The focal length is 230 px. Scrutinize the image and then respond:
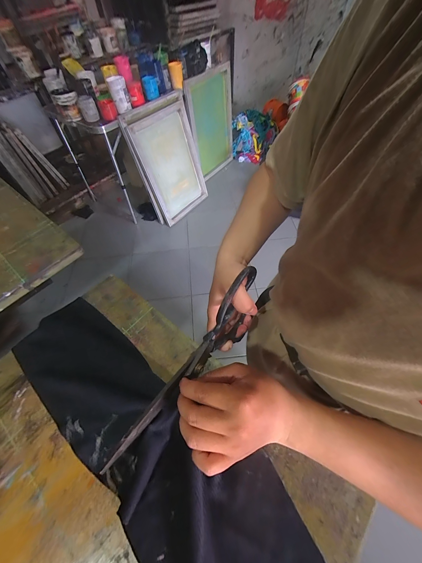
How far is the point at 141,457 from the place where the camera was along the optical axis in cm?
21.5

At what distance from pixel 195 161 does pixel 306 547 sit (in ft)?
6.812

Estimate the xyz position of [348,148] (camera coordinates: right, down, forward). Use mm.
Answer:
(107, -104, 178)

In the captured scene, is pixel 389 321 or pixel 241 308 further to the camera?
pixel 241 308

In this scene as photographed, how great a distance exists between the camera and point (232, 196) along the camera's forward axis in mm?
2051

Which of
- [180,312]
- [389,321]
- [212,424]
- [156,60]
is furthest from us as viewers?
[156,60]

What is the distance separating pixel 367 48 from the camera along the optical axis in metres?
0.160

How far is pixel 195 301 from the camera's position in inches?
52.55

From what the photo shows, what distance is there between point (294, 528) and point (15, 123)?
99.14 inches

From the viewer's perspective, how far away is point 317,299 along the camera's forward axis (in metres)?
0.228

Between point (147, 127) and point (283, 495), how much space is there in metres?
1.691

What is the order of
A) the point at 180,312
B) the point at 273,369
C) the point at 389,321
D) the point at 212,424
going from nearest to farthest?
the point at 389,321 → the point at 212,424 → the point at 273,369 → the point at 180,312

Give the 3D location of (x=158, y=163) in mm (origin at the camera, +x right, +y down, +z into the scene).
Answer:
(-362, -814, 1563)

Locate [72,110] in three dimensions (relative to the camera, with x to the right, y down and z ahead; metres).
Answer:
(-0.739, -0.909, 1.210)

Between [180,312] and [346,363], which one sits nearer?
[346,363]

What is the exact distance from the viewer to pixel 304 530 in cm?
19.3

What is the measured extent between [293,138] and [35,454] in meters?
0.443

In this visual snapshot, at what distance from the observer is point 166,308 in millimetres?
1265

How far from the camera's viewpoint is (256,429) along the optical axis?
0.187 meters

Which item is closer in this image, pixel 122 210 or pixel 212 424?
pixel 212 424

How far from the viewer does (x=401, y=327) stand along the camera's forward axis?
0.504 ft

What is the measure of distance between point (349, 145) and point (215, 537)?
336 millimetres

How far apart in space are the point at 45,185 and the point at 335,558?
235.7cm
